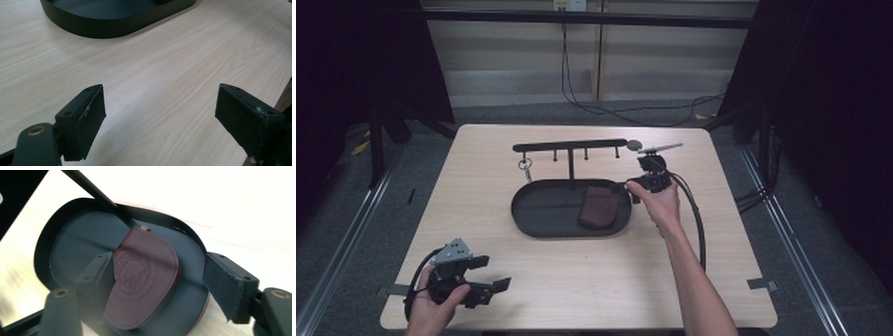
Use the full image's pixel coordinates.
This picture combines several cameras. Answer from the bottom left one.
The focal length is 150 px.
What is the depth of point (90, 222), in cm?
26.8
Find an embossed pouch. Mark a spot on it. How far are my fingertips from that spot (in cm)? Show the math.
Where the fingertips would meet: pixel (157, 264), depth ≈ 11.2 cm
Embossed pouch: pixel (144, 273), depth ≈ 16.0 cm
Forward = object depth − fingertip depth = 16.0 − 11.2 = 4.8 cm
Right of the fingertips ≈ -0.9 cm
Down from the fingertips ≈ 1.4 cm
Straight-line distance = √(forward² + right² + down²) = √(4.8² + (-0.9)² + 1.4²) = 5.1 cm
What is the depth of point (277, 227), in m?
0.150
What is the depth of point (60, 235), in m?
0.293
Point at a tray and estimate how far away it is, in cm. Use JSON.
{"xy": [69, 249], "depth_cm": 26.8}
